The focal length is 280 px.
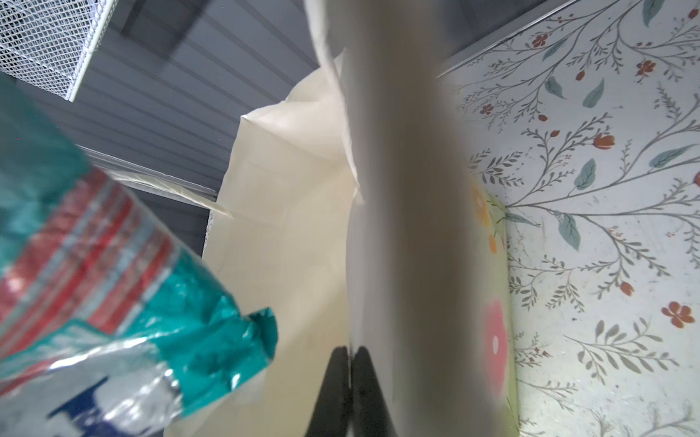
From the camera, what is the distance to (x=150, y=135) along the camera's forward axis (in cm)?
61.9

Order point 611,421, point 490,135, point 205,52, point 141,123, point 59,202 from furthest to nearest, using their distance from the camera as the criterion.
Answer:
point 141,123, point 205,52, point 490,135, point 611,421, point 59,202

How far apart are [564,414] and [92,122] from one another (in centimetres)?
87.3

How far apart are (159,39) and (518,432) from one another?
637 millimetres

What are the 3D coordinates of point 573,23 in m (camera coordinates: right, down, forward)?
(0.258, -0.211, 0.309)

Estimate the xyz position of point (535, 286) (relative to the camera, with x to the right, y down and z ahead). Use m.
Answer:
(0.188, 0.064, 0.283)

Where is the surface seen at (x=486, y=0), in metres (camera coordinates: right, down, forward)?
(0.182, -0.272, 0.354)

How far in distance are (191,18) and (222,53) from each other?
5.8cm

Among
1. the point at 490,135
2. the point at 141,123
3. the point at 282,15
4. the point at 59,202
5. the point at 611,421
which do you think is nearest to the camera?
the point at 59,202

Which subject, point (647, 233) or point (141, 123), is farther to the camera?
point (141, 123)

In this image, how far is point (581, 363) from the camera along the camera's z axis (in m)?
0.250

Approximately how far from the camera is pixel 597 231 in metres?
0.260

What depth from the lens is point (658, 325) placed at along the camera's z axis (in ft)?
0.739

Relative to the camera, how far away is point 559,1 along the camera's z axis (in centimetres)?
32.6

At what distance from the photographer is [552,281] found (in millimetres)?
275

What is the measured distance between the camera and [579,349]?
252mm

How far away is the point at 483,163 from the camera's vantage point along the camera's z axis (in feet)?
1.127

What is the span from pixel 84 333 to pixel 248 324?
36 millimetres

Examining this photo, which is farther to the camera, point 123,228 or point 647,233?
point 647,233

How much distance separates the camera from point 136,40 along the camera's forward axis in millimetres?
403

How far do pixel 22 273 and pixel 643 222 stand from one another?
37.1 cm

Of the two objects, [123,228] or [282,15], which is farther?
[282,15]
